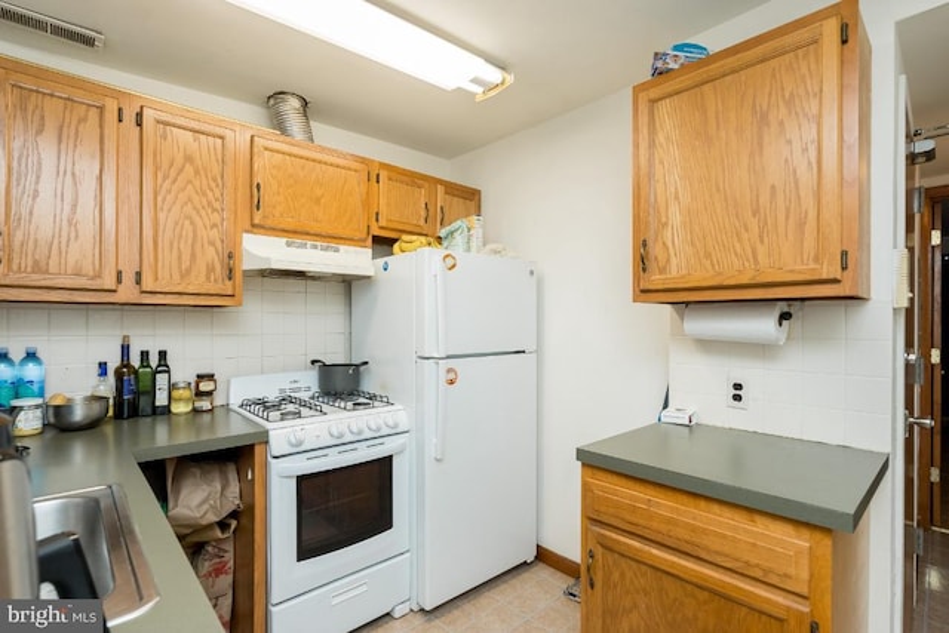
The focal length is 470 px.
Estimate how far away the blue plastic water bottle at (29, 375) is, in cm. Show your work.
Edges: (31, 346), (30, 398)
True span ≈ 20.2 cm
Apparent span = √((31 − 30)² + (398 − 346)²) = 52 px
Distance = focal length × true span / apparent span = 470 × 20.2 / 52 = 182.6 cm
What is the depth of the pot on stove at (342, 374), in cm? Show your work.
Edges: (310, 362), (368, 364)
True span ≈ 30.1 cm
Apparent span = √((368 − 310)² + (364 − 362)²) = 58 px
Distance = focal length × true span / apparent span = 470 × 30.1 / 58 = 243.9 cm
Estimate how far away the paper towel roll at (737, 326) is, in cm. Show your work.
Edges: (681, 319), (792, 319)
True span ≈ 38.1 cm
Apparent span = 792 − 681 = 111 px
Distance = focal length × true span / apparent span = 470 × 38.1 / 111 = 161.3 cm
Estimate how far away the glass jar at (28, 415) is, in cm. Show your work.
Edges: (27, 397), (27, 436)
True span ≈ 14.5 cm
Apparent span = 436 − 397 = 39 px
Distance = focal length × true span / apparent span = 470 × 14.5 / 39 = 174.7 cm
